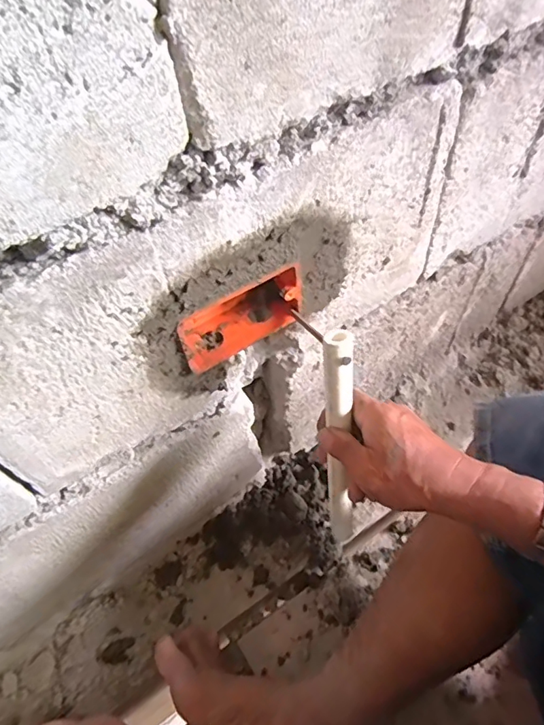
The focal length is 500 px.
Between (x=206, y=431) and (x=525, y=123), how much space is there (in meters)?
0.392

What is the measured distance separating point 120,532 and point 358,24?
0.477 metres

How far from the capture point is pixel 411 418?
36.2 cm

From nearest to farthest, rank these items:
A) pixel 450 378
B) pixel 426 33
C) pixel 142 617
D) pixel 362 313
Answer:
pixel 426 33, pixel 362 313, pixel 142 617, pixel 450 378

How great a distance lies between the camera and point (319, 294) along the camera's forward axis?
41.4 cm

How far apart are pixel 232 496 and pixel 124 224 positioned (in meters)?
0.423

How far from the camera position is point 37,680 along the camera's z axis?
0.538 meters

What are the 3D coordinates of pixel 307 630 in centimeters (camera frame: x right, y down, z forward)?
(4.0, 30.5, 56.4)

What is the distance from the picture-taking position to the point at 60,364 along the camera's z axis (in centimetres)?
30.9

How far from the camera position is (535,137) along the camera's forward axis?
446mm

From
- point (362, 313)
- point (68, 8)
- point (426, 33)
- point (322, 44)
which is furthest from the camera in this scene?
point (362, 313)

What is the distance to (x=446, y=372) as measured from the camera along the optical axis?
0.721 metres

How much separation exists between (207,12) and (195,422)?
0.313 m

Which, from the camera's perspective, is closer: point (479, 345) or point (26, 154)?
point (26, 154)

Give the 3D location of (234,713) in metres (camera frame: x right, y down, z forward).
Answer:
(-0.037, 0.339, 0.480)

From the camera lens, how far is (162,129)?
0.240m

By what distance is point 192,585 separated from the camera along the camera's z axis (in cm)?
58.5

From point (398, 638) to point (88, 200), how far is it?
0.438 meters

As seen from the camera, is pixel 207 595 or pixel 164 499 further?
pixel 207 595

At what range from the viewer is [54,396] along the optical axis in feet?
1.066

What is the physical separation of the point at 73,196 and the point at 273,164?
0.396ft

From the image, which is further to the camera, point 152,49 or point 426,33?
point 426,33

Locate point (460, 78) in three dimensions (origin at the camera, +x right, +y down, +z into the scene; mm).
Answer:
(132, -198, 346)
